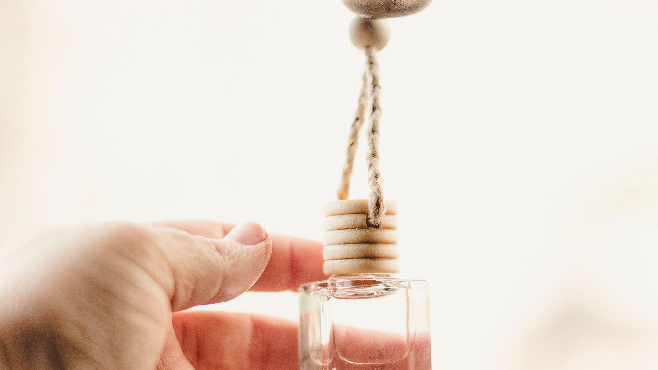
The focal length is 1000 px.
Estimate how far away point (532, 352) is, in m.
0.37
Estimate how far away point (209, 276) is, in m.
0.26
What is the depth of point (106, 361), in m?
0.24
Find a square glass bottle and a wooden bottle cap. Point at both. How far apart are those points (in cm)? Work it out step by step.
Square glass bottle: at (365, 330), depth ≈ 26.5 cm
Wooden bottle cap: at (359, 240), depth ≈ 23.1 cm
Gap across the image ≈ 2.2 cm
Depth gap = 26.5 - 23.1 = 3.4 cm
Total distance = √(gap across the image² + depth gap²) = √(2.2² + 3.4²) = 4.0 cm
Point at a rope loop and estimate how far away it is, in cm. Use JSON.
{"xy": [373, 141], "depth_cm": 22.0}
